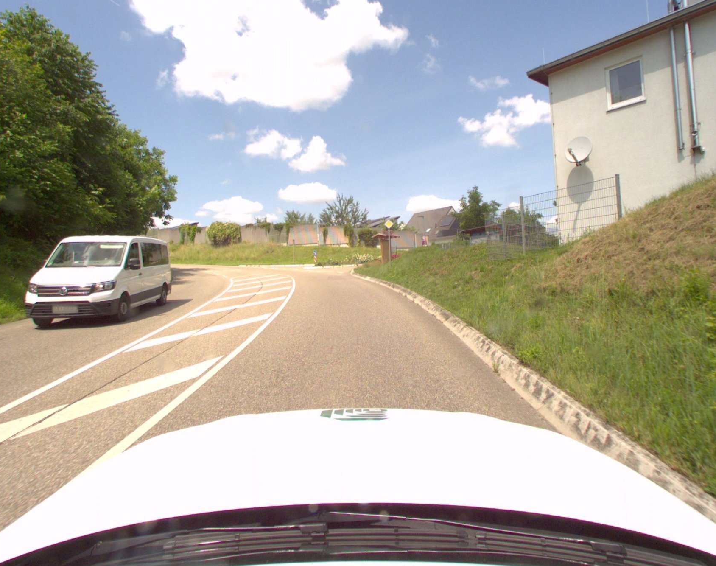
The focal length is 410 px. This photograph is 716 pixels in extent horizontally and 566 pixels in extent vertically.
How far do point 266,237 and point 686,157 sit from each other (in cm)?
6177

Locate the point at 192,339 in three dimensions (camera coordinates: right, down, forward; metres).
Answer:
(-3.27, 1.08, 8.14)

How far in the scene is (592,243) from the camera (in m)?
8.12

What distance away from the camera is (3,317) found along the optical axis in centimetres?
1140

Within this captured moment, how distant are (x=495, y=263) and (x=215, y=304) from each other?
9451 mm

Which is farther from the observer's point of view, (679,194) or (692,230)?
(679,194)

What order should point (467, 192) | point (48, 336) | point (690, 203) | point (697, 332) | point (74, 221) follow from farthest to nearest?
point (467, 192)
point (74, 221)
point (48, 336)
point (690, 203)
point (697, 332)

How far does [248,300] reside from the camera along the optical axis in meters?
15.5

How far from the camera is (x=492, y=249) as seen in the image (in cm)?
1515

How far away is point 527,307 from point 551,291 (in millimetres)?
501

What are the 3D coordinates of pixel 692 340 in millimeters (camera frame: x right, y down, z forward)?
(2920, 483, 3715)

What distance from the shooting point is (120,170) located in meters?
28.5

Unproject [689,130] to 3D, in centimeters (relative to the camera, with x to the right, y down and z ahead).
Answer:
(830, -379, 1028)

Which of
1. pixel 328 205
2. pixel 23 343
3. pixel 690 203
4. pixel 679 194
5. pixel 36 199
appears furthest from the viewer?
pixel 328 205

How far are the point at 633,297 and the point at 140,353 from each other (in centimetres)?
739

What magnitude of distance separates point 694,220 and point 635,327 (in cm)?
255

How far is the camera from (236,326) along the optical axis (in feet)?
31.6

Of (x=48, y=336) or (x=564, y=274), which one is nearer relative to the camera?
(x=564, y=274)

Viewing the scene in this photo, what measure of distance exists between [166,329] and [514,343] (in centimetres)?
731

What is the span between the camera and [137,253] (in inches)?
451

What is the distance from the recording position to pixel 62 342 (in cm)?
821

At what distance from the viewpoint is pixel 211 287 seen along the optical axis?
2378cm

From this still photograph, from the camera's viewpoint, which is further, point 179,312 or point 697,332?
point 179,312
